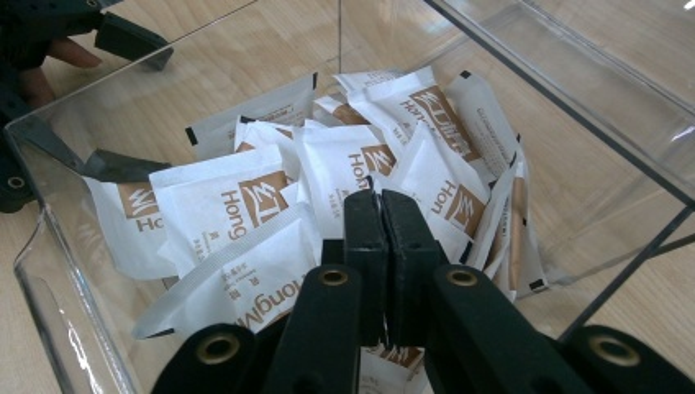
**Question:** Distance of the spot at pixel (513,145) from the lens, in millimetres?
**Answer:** 138 mm.

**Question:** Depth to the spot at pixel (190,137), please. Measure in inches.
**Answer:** 6.0 in.

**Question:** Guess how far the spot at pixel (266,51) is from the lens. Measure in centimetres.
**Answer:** 24.7 cm.

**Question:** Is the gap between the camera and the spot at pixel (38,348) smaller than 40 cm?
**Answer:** Yes.

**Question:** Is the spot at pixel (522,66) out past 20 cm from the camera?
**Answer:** No.

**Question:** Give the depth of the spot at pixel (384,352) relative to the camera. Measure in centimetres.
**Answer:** 11.8 cm.

